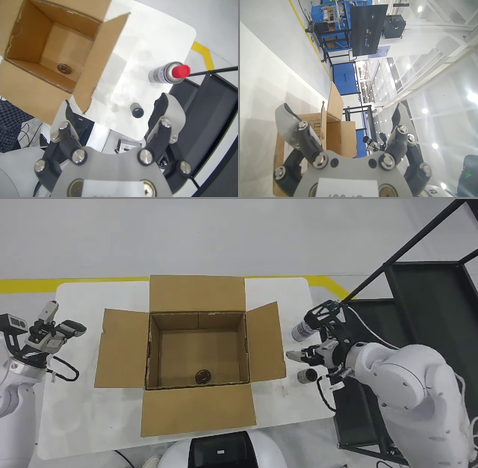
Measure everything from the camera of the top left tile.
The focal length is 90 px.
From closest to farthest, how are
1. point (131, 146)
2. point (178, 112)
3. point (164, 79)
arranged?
1. point (178, 112)
2. point (164, 79)
3. point (131, 146)

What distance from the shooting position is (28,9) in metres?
0.275

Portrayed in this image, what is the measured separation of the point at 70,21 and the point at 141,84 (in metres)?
0.385

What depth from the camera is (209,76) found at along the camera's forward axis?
56.8 cm

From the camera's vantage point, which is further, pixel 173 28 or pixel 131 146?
pixel 131 146

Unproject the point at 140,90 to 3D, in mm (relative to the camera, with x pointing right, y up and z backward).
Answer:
(115, 22, -424)

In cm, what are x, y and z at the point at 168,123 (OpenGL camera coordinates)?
(4.5, -2.5, -7.3)

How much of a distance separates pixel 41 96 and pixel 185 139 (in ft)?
2.996

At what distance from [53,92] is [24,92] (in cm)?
10.0

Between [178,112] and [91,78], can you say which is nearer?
[178,112]

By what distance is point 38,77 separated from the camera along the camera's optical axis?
288 millimetres

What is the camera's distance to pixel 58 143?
77 millimetres

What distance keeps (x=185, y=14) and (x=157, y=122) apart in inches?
57.38

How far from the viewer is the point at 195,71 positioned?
36.50 inches

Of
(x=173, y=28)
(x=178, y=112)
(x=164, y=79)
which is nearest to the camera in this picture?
(x=178, y=112)

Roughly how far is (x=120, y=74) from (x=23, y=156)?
53.4 centimetres

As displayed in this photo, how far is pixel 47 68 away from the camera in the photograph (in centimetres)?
40.9

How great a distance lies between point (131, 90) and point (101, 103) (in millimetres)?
164

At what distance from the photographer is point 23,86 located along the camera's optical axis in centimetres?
27.7

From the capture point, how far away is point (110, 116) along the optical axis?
0.457m

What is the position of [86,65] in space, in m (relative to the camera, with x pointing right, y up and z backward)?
(-0.086, 0.084, -0.256)

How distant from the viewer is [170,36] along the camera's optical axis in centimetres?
37.6

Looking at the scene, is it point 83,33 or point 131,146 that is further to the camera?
point 131,146
